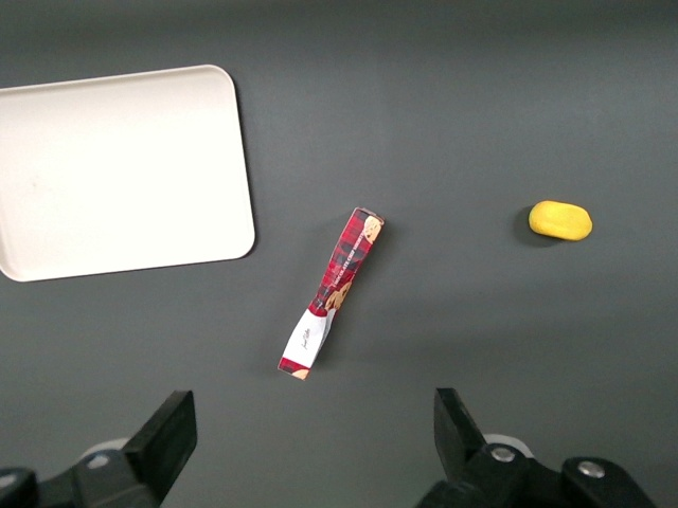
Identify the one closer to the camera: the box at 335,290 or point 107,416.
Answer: the box at 335,290
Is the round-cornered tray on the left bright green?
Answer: No, the tray is a pale off-white or cream colour, not bright green.
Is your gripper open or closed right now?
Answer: It looks open.
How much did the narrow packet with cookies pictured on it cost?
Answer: I can't tell what the packet cost from a photo.
